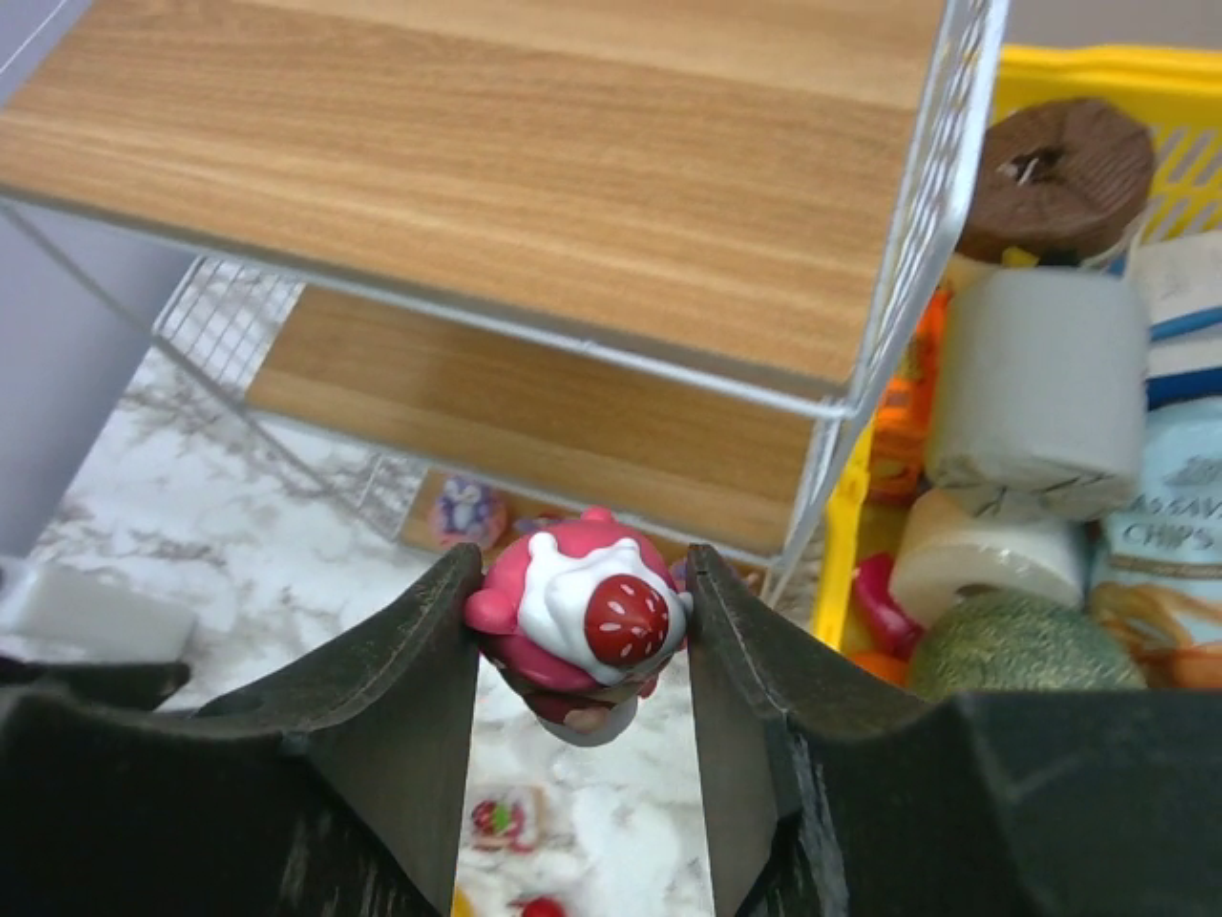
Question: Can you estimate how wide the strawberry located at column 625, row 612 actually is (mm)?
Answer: 13 millimeters.

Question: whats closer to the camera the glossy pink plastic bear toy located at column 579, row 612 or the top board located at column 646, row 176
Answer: The glossy pink plastic bear toy.

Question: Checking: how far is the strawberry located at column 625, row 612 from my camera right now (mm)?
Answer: 121 millimeters.

